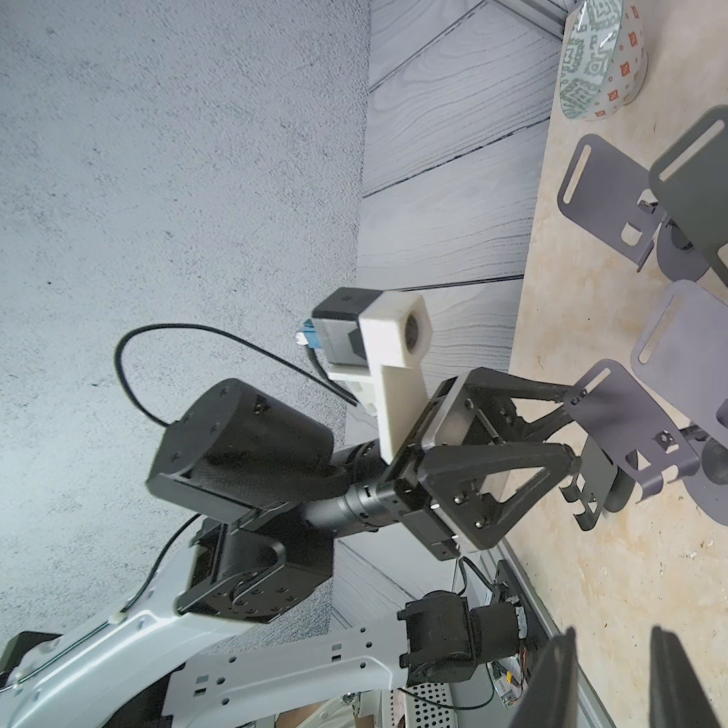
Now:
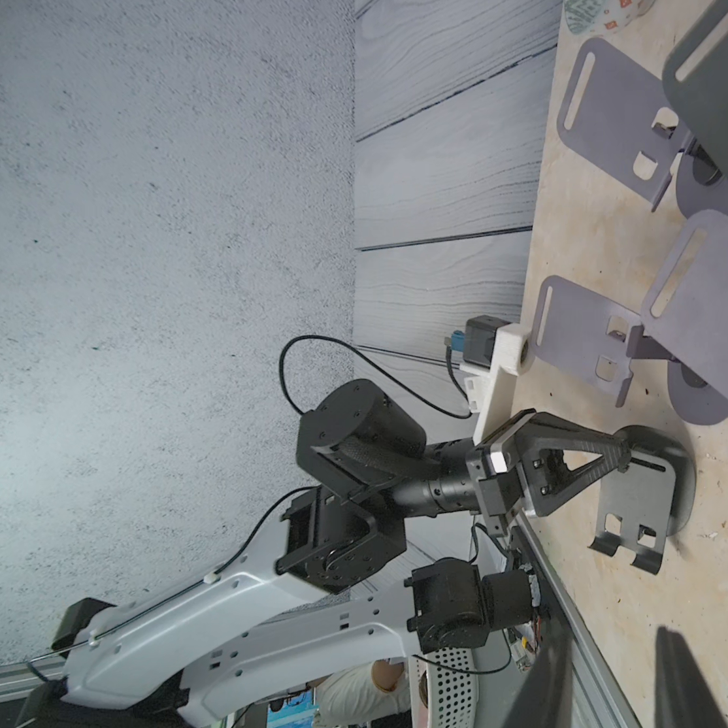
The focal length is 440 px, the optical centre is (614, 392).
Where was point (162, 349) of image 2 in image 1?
[160, 387]
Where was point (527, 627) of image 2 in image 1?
[512, 661]
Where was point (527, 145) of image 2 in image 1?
[519, 202]
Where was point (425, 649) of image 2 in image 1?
[410, 683]
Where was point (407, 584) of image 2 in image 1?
[400, 617]
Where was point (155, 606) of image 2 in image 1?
moved
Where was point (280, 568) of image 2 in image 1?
moved
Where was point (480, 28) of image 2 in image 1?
[480, 102]
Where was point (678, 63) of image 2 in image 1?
[661, 168]
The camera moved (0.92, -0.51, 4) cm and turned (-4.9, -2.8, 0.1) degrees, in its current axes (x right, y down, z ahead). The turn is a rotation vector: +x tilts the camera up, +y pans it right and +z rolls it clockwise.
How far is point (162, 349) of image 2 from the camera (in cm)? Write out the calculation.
Same point in image 1: (160, 387)
Lens distortion: small
With the camera's turn undone = (160, 387) rotated by (4.9, 2.8, -0.1) degrees = (200, 351)
Parallax in x = 200 - 162 = 38 px
Pixels from centre = 200 - 614 = -414 px
Depth = (focal length · move right - pixels from centre · move ahead) / parallax = (440 · 0.92 - (-414) · 4) / 38 = (404.8 - (-1656)) / 38 = 2060.8 / 38 = 54.2 cm
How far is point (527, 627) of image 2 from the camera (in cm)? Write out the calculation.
Same point in image 1: (512, 661)
Lens distortion: small, but non-square pixels can throw off triangulation
Depth ≈ 56.4 cm
